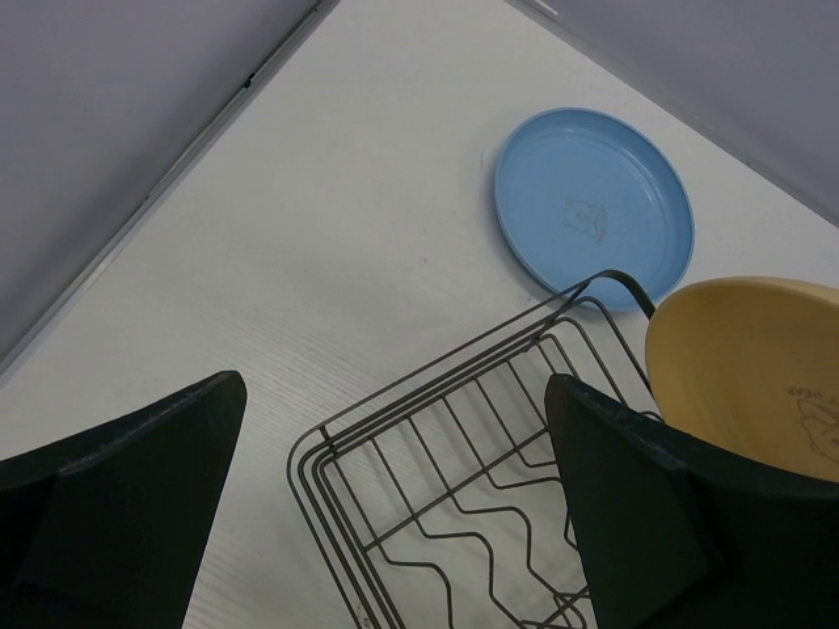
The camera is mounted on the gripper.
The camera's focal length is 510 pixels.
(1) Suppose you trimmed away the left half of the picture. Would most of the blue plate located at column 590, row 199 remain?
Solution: yes
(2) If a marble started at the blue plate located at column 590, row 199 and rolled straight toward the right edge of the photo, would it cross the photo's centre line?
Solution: no
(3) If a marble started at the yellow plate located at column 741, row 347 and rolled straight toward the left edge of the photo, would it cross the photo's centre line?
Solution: yes
